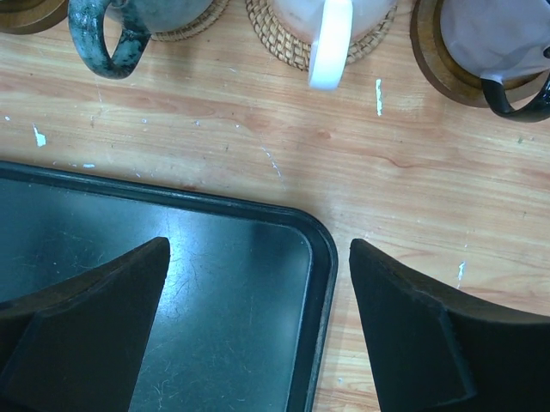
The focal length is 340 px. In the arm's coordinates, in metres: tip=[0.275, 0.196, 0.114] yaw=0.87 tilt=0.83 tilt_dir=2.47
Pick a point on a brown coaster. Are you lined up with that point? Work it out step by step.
Brown coaster: pixel (285, 46)
Where the gripper would land if lowered vertically: (267, 224)
Error right in the picture ≈ 0.013 m
Error up in the picture ≈ 0.127 m
Picture right, in the arm's axes = (cos(yaw), sin(yaw)) = (cos(0.87), sin(0.87)) = (0.645, 0.764)
Picture up, in the arm's axes = (-sin(yaw), cos(yaw)) = (-0.764, 0.645)
Move = error right · picture right + error up · picture up = 0.013 · (0.645, 0.764) + 0.127 · (-0.764, 0.645) = (-0.089, 0.092) m
Goal = tip + move = (0.275, 0.196) + (-0.089, 0.092) = (0.186, 0.288) m
Distance to move = √((-0.089)² + 0.092²) = 0.128 m
Lined up (within 0.02 m)? 0.128 ≥ 0.02, so no
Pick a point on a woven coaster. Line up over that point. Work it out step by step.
Woven coaster: pixel (212, 16)
Where the gripper would land if lowered vertically: (267, 224)
Error right in the picture ≈ -0.039 m
Error up in the picture ≈ 0.148 m
Picture right, in the arm's axes = (cos(yaw), sin(yaw)) = (cos(0.87), sin(0.87)) = (0.645, 0.764)
Picture up, in the arm's axes = (-sin(yaw), cos(yaw)) = (-0.764, 0.645)
Move = error right · picture right + error up · picture up = -0.039 · (0.645, 0.764) + 0.148 · (-0.764, 0.645) = (-0.138, 0.066) m
Goal = tip + move = (0.275, 0.196) + (-0.138, 0.066) = (0.137, 0.262) m
Distance to move = √((-0.138)² + 0.066²) = 0.153 m
Lined up before the move (within 0.02 m)? 0.153 ≥ 0.02, so no
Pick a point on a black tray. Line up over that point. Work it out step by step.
Black tray: pixel (239, 330)
Where the gripper would land if lowered vertically: (267, 224)
Error right in the picture ≈ -0.021 m
Error up in the picture ≈ -0.082 m
Picture right, in the arm's axes = (cos(yaw), sin(yaw)) = (cos(0.87), sin(0.87)) = (0.645, 0.764)
Picture up, in the arm's axes = (-sin(yaw), cos(yaw)) = (-0.764, 0.645)
Move = error right · picture right + error up · picture up = -0.021 · (0.645, 0.764) + (-0.082) · (-0.764, 0.645) = (0.049, -0.069) m
Goal = tip + move = (0.275, 0.196) + (0.049, -0.069) = (0.324, 0.127) m
Distance to move = √(0.049² + (-0.069)²) = 0.085 m
Lined up before the move (within 0.02 m)? 0.085 ≥ 0.02, so no
